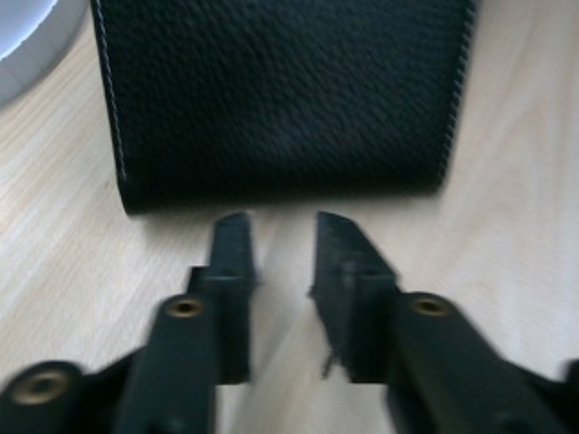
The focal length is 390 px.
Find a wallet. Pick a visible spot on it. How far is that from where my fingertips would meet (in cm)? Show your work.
Where the fingertips would meet: at (284, 243), depth: about 11.4 cm
Wallet: at (281, 98), depth: about 11.5 cm
Forward = object depth - fingertip depth = 11.5 - 11.4 = 0.1 cm
Right of the fingertips: about -0.1 cm
Down from the fingertips: about -4.2 cm
Straight-line distance = sqrt(forward^2 + right^2 + down^2) = sqrt(0.1^2 + (-0.1)^2 + (-4.2)^2) = 4.2 cm
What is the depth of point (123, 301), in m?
0.121
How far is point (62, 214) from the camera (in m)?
0.134
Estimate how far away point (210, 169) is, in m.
0.119
